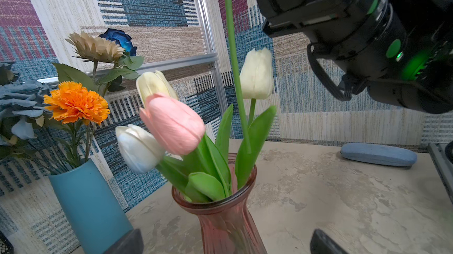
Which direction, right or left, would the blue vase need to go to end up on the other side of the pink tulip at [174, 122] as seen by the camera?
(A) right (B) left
(A) right
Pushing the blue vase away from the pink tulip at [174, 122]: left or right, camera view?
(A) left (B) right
(A) left
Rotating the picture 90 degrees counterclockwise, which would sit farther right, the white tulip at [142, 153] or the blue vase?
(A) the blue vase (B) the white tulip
(A) the blue vase
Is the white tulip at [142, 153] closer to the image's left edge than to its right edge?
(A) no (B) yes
(B) yes
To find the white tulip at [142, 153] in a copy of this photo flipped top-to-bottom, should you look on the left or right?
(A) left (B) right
(A) left
